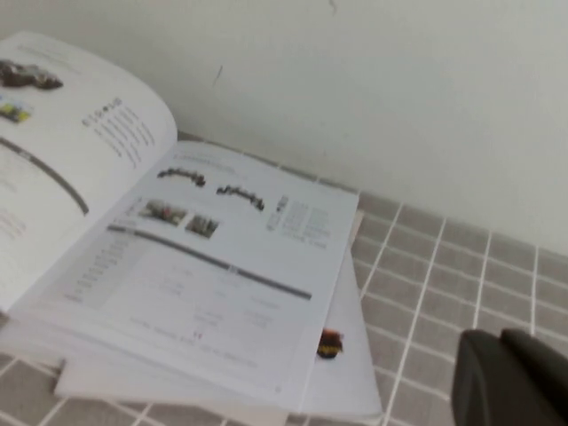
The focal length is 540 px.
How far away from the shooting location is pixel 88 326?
14.70 inches

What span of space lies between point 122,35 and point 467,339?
1.834 feet

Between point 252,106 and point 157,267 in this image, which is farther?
point 252,106

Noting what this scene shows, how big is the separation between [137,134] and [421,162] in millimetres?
286

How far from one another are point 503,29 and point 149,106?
0.338 meters

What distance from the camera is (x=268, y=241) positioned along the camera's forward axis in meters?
0.478

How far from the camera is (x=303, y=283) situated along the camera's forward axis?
44.7 cm

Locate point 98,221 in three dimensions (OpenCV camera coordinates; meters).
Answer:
(-0.156, -0.003, 0.460)

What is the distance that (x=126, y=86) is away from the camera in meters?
0.546

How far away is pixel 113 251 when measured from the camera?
16.90 inches

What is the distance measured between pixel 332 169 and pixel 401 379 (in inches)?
10.35

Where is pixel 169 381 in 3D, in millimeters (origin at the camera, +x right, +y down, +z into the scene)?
(-75, 104, 360)

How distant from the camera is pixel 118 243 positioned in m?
0.437

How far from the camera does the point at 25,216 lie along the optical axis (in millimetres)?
422

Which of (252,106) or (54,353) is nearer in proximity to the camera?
(54,353)

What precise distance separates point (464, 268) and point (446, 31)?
0.215 m

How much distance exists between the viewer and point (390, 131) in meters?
0.544

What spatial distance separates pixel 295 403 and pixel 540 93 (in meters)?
0.335

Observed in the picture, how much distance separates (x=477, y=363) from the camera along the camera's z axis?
3.89 inches

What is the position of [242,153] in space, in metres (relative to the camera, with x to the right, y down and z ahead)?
(-0.045, -0.082, 0.620)
